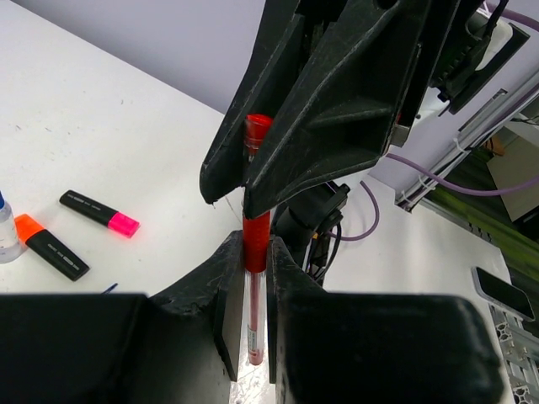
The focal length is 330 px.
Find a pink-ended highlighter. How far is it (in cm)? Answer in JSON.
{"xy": [81, 204], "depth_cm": 43.8}
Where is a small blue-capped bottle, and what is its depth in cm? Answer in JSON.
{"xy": [10, 244], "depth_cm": 35.6}
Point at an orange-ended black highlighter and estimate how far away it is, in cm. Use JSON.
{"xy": [40, 240], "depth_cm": 38.6}
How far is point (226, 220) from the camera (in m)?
0.539
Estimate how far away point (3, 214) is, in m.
0.322
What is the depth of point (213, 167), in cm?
10.4
